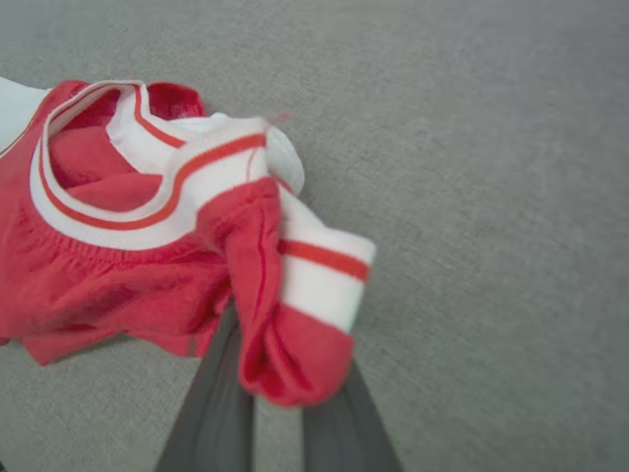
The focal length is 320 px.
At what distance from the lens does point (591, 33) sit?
0.212 metres

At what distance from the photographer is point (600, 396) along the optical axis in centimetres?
13.5

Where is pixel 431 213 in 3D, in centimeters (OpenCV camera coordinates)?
(5.7, -1.1, 16.4)

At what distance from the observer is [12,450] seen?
0.145 meters

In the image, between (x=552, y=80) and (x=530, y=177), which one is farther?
(x=552, y=80)

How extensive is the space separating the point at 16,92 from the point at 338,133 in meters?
0.249

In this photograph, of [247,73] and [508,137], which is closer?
[508,137]

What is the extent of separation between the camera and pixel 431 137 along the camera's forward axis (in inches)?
7.12

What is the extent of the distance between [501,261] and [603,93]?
0.125 metres

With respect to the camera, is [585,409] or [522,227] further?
[522,227]

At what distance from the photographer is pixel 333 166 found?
0.581 ft

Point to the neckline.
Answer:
[117,216]

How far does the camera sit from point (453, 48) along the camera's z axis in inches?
8.15

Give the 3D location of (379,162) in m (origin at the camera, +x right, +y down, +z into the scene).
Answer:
(0.034, -0.040, 0.176)

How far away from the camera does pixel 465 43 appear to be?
208 millimetres

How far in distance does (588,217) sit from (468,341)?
8.5 cm

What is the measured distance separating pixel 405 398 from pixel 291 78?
18.8 centimetres

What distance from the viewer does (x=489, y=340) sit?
143 millimetres
